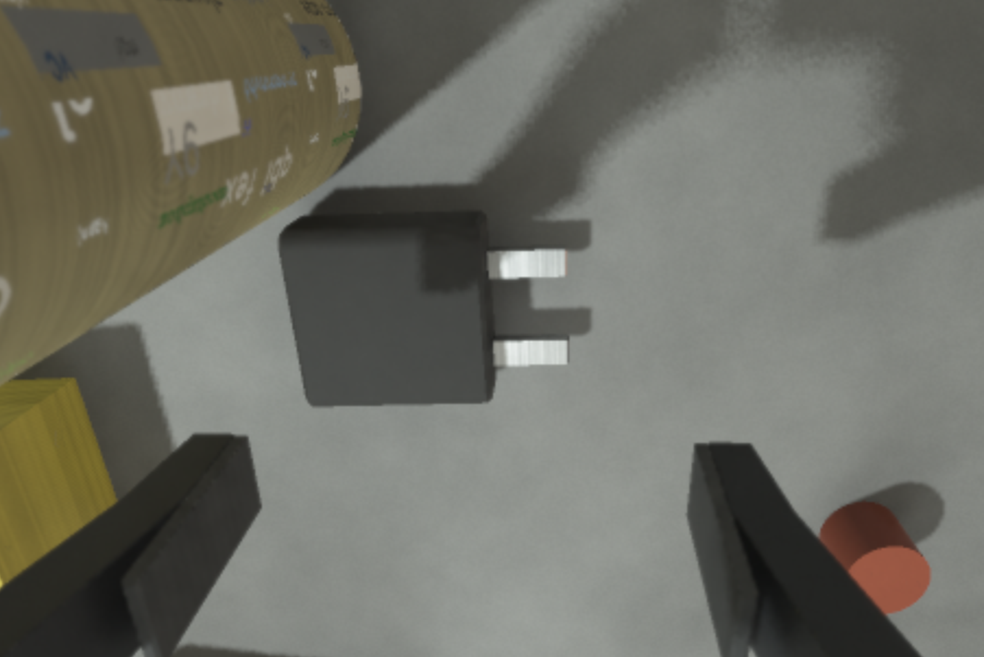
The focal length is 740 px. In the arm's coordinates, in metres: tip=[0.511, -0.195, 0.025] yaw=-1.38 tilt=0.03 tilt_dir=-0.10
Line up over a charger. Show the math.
Charger: at (406, 306)
Spot straight below the gripper: (503, 314)
Gap right in the image: about -0.020 m
Gap up in the image: about 0.009 m
Image right, in the arm's axes = (cos(yaw), sin(yaw)) = (cos(-1.38), sin(-1.38)) = (0.190, -0.982)
Image up, in the arm's axes = (-sin(yaw), cos(yaw)) = (0.982, 0.190)
Move = gap right * image right + gap up * image up = -0.020 * (0.190, -0.982) + 0.009 * (0.982, 0.190) = (0.005, 0.021) m
Target = tip + move = (0.511, -0.195) + (0.005, 0.021) = (0.516, -0.174) m
Distance to move = sqrt(0.005^2 + 0.021^2) = 0.022 m
Lined up before the move (within 0.02 m)? 0.022 >= 0.02, so no
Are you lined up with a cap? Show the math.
Cap: at (878, 555)
Spot straight below the gripper: (503, 314)
Gap right in the image: about 0.097 m
Gap up in the image: about -0.057 m
Image right, in the arm's axes = (cos(yaw), sin(yaw)) = (cos(-1.38), sin(-1.38)) = (0.190, -0.982)
Image up, in the arm's axes = (-sin(yaw), cos(yaw)) = (0.982, 0.190)
Move = gap right * image right + gap up * image up = 0.097 * (0.190, -0.982) + (-0.057) * (0.982, 0.190) = (-0.038, -0.106) m
Target = tip + move = (0.511, -0.195) + (-0.038, -0.106) = (0.473, -0.301) m
Distance to move = sqrt((-0.038)^2 + (-0.106)^2) = 0.113 m
Lined up (within 0.02 m)? 0.113 >= 0.02, so no
